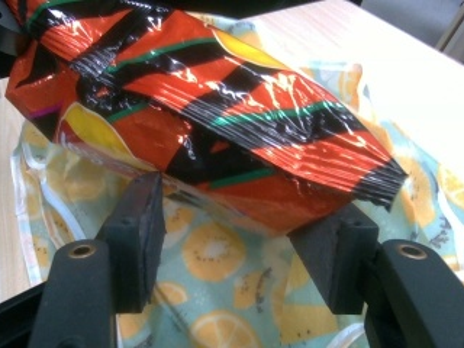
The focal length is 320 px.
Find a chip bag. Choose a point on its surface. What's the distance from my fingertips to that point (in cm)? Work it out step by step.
Where the fingertips would meet: at (221, 198), depth: about 11.2 cm
Chip bag: at (139, 87), depth: about 8.6 cm
Ahead = object depth - fingertip depth = 8.6 - 11.2 = -2.6 cm
Right of the fingertips: about -2.4 cm
Down from the fingertips: about -3.2 cm
Straight-line distance = sqrt(ahead^2 + right^2 + down^2) = sqrt((-2.6)^2 + (-2.4)^2 + (-3.2)^2) = 4.8 cm
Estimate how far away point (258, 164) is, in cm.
8.1
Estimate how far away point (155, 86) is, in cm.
8.6
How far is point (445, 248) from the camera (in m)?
0.209
